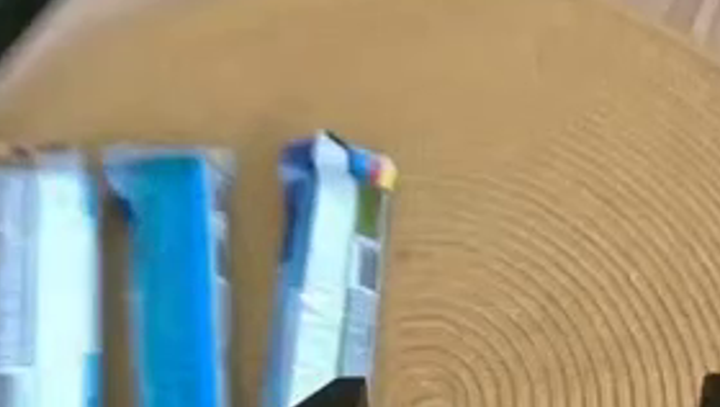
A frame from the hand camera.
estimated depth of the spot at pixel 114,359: 10.7 inches.
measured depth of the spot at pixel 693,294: 11.2 inches.
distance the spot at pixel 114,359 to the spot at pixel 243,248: 2.2 inches.
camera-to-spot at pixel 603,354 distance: 10.8 inches.
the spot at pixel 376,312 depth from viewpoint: 11.0 inches.
